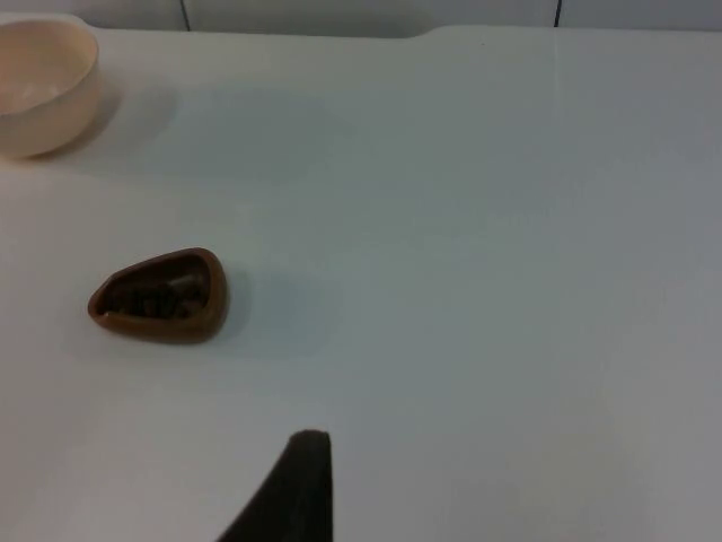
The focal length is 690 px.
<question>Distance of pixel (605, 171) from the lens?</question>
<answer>0.573 metres</answer>
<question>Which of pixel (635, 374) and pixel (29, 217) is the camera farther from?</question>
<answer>Pixel (29, 217)</answer>
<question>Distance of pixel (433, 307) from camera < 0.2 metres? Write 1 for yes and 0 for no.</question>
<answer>0</answer>
